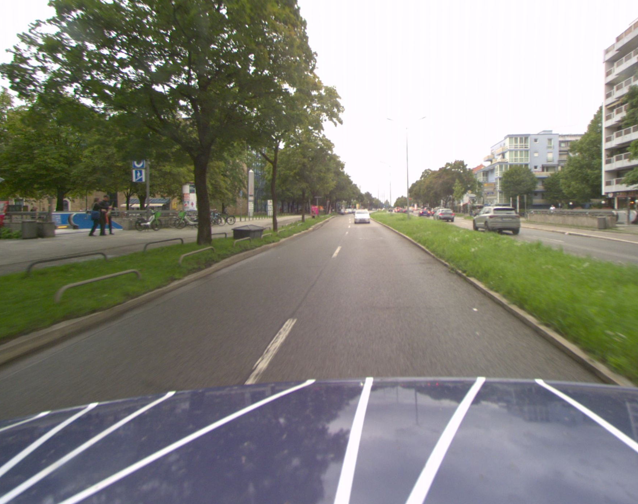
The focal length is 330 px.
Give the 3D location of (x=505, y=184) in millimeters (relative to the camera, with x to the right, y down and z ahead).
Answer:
(36472, -13003, 58374)

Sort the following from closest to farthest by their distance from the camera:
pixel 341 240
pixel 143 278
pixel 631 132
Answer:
pixel 143 278 → pixel 341 240 → pixel 631 132

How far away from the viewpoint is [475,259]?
6986mm

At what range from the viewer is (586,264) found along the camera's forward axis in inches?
252

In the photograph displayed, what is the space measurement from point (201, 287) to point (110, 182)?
36041 millimetres

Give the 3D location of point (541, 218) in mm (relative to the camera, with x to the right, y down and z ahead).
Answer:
(19354, -2789, 25829)

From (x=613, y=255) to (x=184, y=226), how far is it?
21424 mm

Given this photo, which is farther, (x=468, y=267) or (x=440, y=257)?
(x=440, y=257)

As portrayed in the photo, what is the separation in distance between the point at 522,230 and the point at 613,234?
171 inches

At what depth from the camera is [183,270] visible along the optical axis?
9.26 metres

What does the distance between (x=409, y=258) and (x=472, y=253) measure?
96.4 inches

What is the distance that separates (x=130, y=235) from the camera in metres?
18.0

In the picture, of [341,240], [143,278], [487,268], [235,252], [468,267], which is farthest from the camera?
[341,240]

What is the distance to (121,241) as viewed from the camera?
15360mm

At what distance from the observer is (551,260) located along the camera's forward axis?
6.59m

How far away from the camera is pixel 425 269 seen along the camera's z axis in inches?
314

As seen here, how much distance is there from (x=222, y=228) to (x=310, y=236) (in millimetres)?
6973

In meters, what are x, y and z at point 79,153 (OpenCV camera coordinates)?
(-23.48, -10.14, 36.41)

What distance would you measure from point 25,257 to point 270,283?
26.0ft

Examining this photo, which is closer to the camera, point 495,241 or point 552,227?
point 495,241

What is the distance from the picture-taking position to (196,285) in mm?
8594

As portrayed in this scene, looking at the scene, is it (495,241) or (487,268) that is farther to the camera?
(495,241)

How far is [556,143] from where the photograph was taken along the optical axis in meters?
58.1
